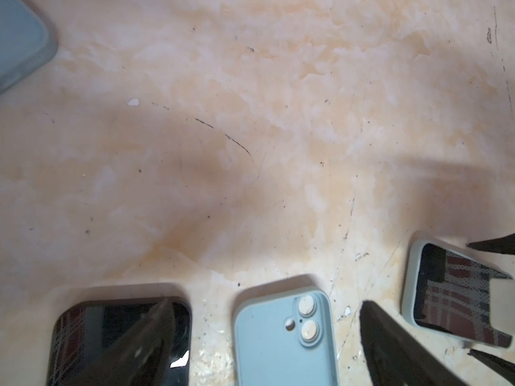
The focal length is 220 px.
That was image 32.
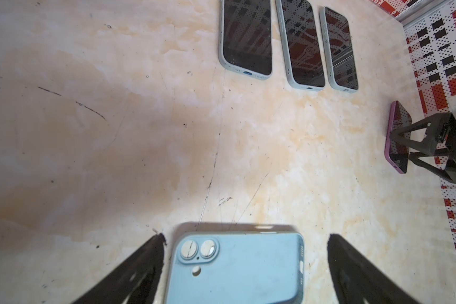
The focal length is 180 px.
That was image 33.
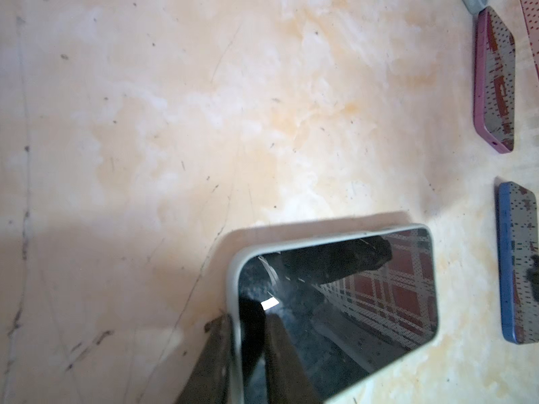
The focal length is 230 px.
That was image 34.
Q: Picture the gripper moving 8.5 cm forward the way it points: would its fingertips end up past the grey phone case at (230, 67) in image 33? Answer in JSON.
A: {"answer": false}
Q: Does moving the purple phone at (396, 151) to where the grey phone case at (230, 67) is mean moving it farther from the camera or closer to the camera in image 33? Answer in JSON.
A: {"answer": "closer"}
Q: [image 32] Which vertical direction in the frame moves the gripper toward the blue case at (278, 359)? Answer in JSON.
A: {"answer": "down"}
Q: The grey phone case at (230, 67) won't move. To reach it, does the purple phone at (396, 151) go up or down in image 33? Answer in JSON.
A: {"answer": "up"}
